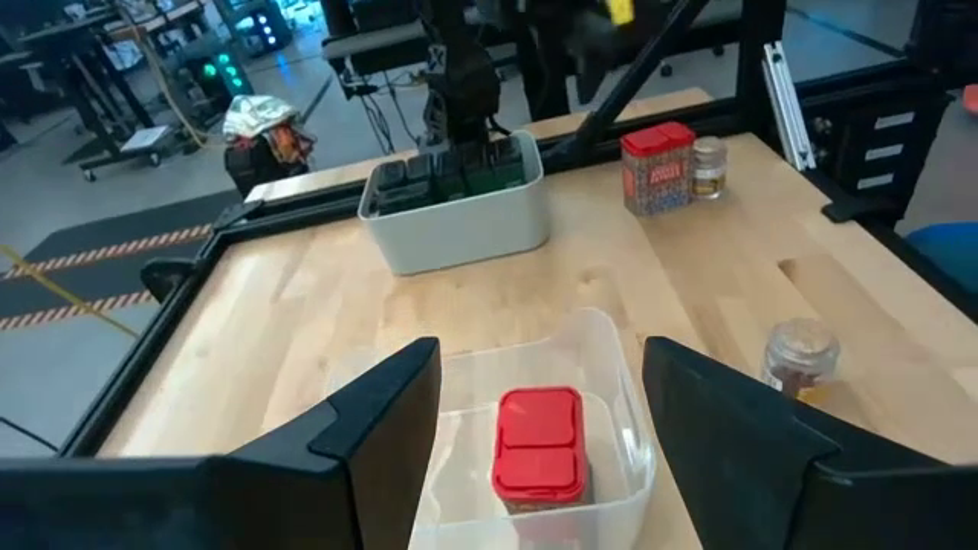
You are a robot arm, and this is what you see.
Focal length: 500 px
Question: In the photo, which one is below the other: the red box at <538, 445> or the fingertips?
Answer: The red box at <538, 445>.

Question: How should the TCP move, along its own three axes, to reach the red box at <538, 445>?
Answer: 1.3 cm right, 11.5 cm down, 11.8 cm forward.

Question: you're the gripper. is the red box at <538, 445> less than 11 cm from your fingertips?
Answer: Nope.

